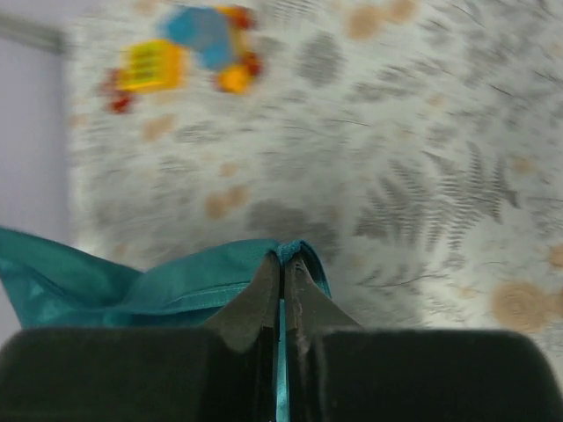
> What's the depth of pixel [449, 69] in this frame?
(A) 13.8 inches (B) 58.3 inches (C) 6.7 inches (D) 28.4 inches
(A) 13.8 inches
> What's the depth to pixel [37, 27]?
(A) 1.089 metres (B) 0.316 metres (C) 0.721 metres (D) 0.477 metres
(C) 0.721 metres
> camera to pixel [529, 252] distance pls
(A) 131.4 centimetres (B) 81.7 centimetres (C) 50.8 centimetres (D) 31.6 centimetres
(D) 31.6 centimetres
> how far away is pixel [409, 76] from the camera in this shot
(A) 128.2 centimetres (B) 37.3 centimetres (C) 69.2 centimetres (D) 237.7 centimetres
(B) 37.3 centimetres
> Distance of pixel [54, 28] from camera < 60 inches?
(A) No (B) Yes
(B) Yes
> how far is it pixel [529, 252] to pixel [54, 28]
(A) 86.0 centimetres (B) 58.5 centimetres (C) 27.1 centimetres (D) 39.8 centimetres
(A) 86.0 centimetres
